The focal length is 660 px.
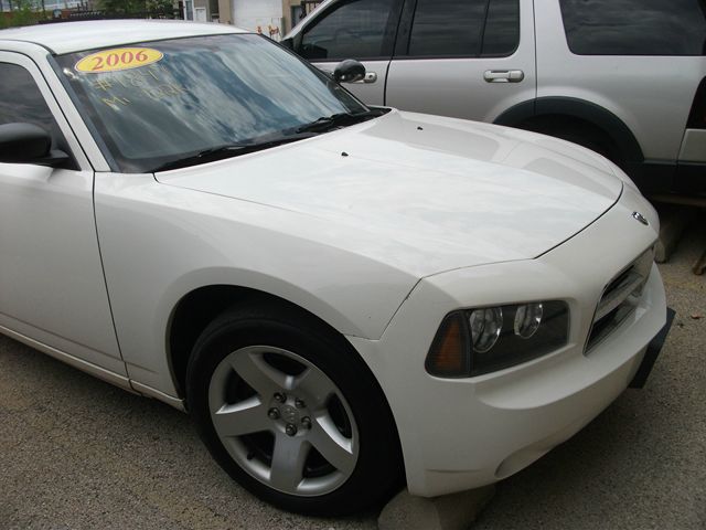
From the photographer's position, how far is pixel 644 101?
13.4ft

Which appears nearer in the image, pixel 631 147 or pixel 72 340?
pixel 72 340

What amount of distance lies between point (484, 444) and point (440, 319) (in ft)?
1.22

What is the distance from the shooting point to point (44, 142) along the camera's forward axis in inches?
93.9

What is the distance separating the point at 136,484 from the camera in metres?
2.42

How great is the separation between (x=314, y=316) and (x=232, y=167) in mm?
742

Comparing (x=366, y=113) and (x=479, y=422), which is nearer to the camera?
(x=479, y=422)

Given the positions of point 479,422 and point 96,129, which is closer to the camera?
point 479,422

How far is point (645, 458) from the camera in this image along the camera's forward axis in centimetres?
242

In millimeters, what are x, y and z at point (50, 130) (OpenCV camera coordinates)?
(-1165, -515, 2547)

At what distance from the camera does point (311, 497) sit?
217 centimetres

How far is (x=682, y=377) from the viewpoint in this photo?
9.61 feet

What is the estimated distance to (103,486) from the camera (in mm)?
2406

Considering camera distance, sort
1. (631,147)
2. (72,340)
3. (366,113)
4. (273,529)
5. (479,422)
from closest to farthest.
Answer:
(479,422) → (273,529) → (72,340) → (366,113) → (631,147)

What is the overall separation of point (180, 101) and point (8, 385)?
1609mm

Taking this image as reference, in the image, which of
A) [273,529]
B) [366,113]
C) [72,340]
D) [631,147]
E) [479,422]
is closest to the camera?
[479,422]

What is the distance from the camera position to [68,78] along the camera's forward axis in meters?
2.56

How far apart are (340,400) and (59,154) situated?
141cm

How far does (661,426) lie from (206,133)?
2112 mm

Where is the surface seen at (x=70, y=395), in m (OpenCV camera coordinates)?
(-1.28, 0.59, 3.00)

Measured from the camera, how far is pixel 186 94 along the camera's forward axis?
8.82 ft

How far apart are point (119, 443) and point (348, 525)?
104 cm

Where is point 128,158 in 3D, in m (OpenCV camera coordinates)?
(-0.81, -0.39, 2.40)
